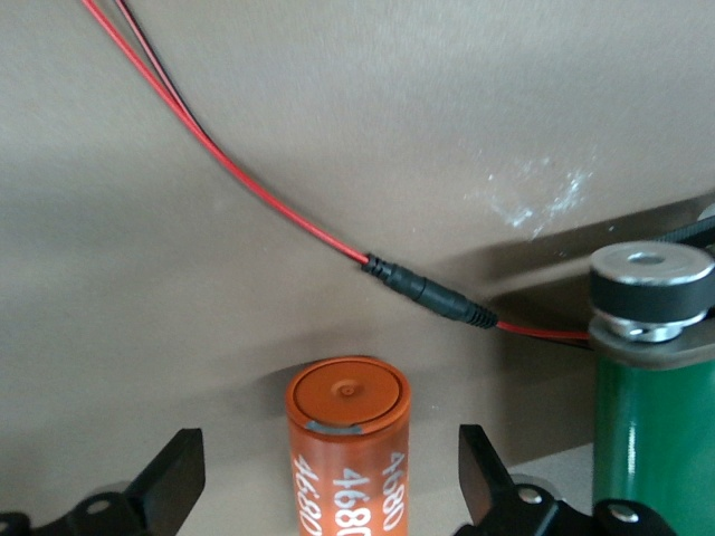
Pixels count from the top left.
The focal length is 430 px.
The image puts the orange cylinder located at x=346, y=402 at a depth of 15.1 cm.
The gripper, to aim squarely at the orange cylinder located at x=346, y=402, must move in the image up.
